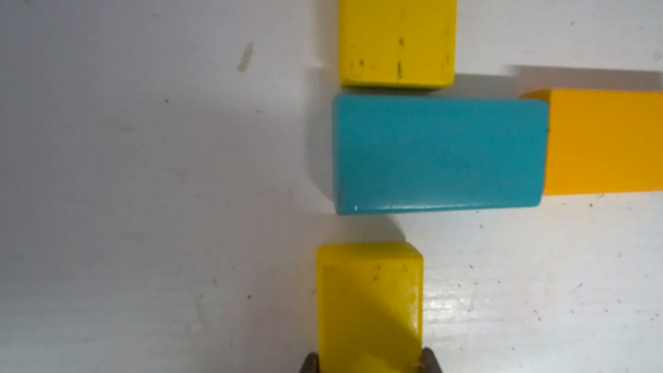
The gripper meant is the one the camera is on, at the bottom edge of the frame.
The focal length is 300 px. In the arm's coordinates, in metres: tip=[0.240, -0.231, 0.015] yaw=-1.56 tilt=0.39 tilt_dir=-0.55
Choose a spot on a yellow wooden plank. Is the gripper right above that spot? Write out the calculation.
Yellow wooden plank: pixel (627, 142)
Spot straight below the gripper: (362, 365)
Offset right in the image ≈ 0.079 m
Offset up in the image ≈ 0.064 m
Image right, in the arm's axes = (cos(yaw), sin(yaw)) = (cos(-1.56), sin(-1.56)) = (0.011, -1.000)
Image up, in the arm's axes = (-sin(yaw), cos(yaw)) = (1.000, 0.011)
Move = offset right × image right + offset up × image up = 0.079 × (0.011, -1.000) + 0.064 × (1.000, 0.011) = (0.065, -0.078) m
Goal = tip + move = (0.240, -0.231) + (0.065, -0.078) = (0.305, -0.309) m
Length of the move = √(0.065² + (-0.078)²) = 0.102 m
Lined up (within 0.02 m)? 0.102 ≥ 0.02, so no
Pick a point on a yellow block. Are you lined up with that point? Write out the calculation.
Yellow block: pixel (371, 278)
Spot straight below the gripper: (362, 365)
Offset right in the image ≈ 0.001 m
Offset up in the image ≈ 0.031 m
Image right, in the arm's axes = (cos(yaw), sin(yaw)) = (cos(-1.56), sin(-1.56)) = (0.011, -1.000)
Image up, in the arm's axes = (-sin(yaw), cos(yaw)) = (1.000, 0.011)
Move = offset right × image right + offset up × image up = 0.001 × (0.011, -1.000) + 0.031 × (1.000, 0.011) = (0.031, -0.001) m
Goal = tip + move = (0.240, -0.231) + (0.031, -0.001) = (0.271, -0.232) m
Length of the move = √(0.031² + (-0.001)²) = 0.031 m
Lined up (within 0.02 m)? 0.031 ≥ 0.02, so no
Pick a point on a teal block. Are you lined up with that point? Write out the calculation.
Teal block: pixel (425, 153)
Spot straight below the gripper: (362, 365)
Offset right in the image ≈ 0.016 m
Offset up in the image ≈ 0.062 m
Image right, in the arm's axes = (cos(yaw), sin(yaw)) = (cos(-1.56), sin(-1.56)) = (0.011, -1.000)
Image up, in the arm's axes = (-sin(yaw), cos(yaw)) = (1.000, 0.011)
Move = offset right × image right + offset up × image up = 0.016 × (0.011, -1.000) + 0.062 × (1.000, 0.011) = (0.062, -0.015) m
Goal = tip + move = (0.240, -0.231) + (0.062, -0.015) = (0.302, -0.246) m
Length of the move = √(0.062² + (-0.015)²) = 0.064 m
Lined up (within 0.02 m)? 0.064 ≥ 0.02, so no
